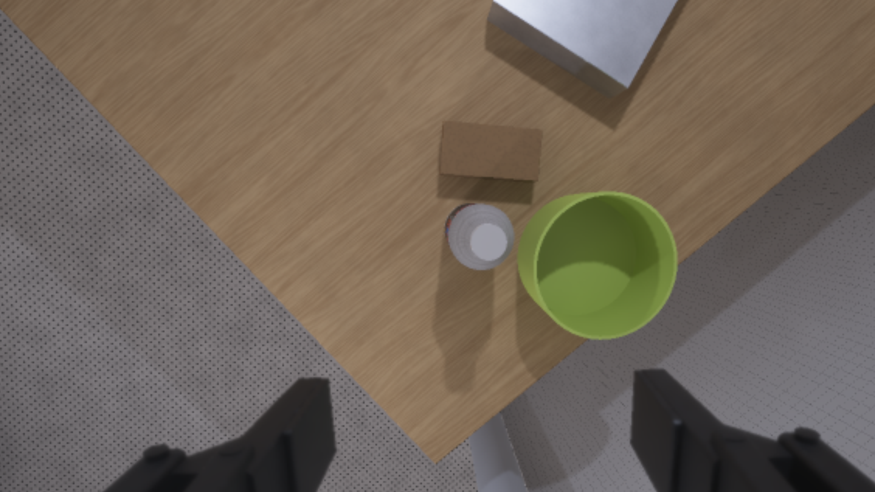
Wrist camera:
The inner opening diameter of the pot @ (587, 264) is 5.8 in.
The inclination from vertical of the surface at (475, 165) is 90°.
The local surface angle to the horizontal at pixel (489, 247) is 0°.
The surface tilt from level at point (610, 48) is 0°.
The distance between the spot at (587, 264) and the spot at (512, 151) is 6.6 in.
